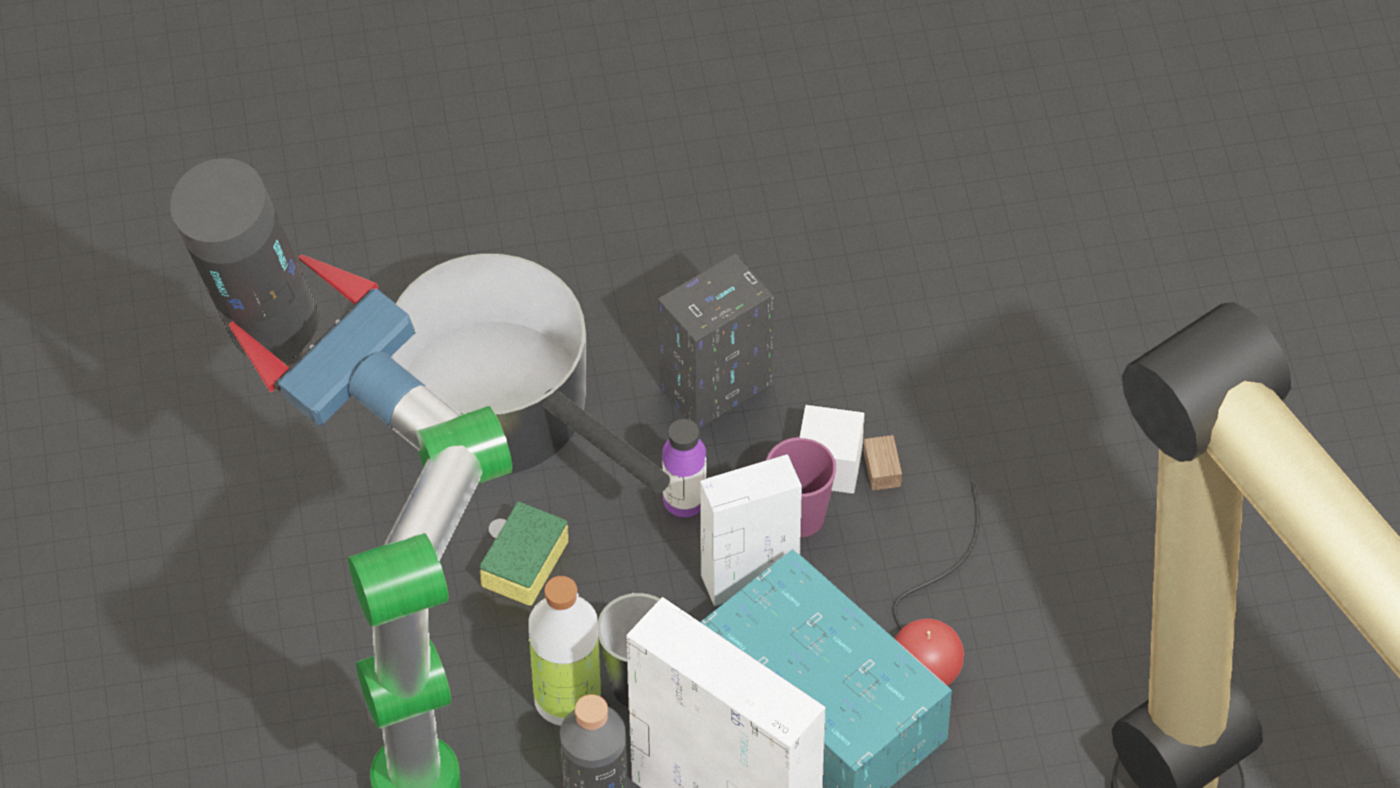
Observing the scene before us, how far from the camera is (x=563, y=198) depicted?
4432 mm

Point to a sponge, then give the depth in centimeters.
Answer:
[524, 553], 413.3 centimeters

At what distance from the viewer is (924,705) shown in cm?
396.5

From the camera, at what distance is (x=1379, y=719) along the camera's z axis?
4064 millimetres

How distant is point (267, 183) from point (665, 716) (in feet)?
2.92

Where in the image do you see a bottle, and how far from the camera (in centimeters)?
(563, 650), 394.9 centimeters

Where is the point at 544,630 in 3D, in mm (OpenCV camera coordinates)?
(-148, 225, 3945)

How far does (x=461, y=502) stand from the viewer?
3.73m

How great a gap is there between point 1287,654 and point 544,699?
0.74m

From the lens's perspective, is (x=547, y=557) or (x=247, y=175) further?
(x=547, y=557)

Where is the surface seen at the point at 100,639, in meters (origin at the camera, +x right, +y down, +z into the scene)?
(-0.595, 0.244, 4.123)

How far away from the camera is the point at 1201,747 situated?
3.87 meters

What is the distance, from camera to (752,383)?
4.27 m

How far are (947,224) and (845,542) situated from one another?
0.42m

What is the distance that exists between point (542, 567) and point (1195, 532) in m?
0.79

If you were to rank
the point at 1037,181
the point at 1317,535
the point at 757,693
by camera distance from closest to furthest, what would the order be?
the point at 1317,535
the point at 757,693
the point at 1037,181

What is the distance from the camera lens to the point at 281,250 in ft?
12.57

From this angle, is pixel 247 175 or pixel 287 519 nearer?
pixel 247 175

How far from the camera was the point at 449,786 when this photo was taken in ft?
13.08
